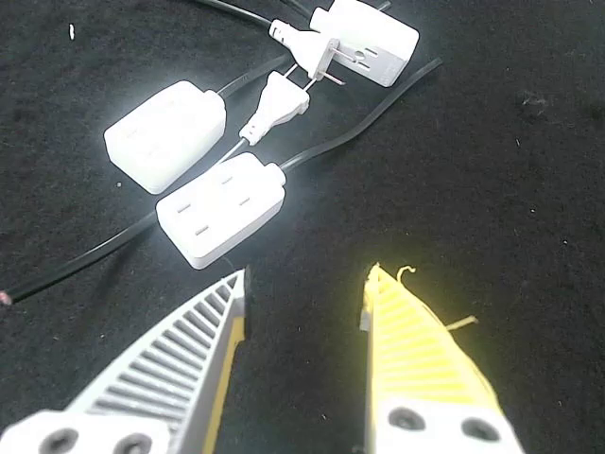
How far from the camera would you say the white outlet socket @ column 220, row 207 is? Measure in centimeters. around 17.5 centimeters
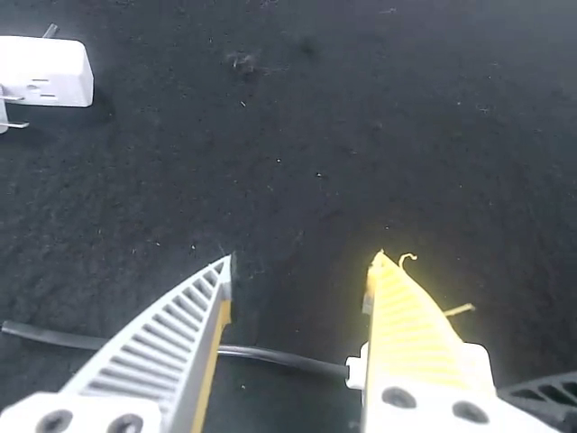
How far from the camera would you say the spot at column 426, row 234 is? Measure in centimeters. around 21.2 centimeters
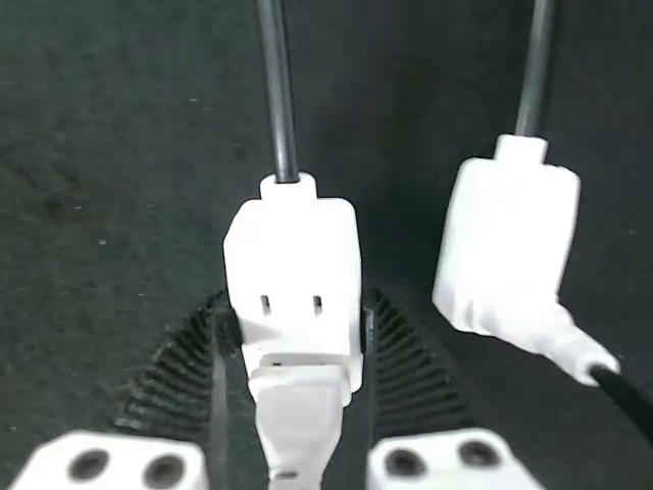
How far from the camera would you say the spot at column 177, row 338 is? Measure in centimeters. around 10.4 centimeters
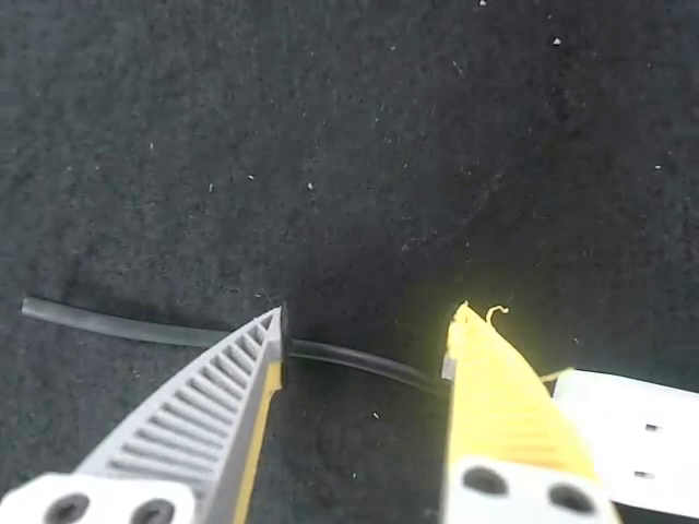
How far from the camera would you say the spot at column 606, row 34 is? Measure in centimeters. around 14.0 centimeters
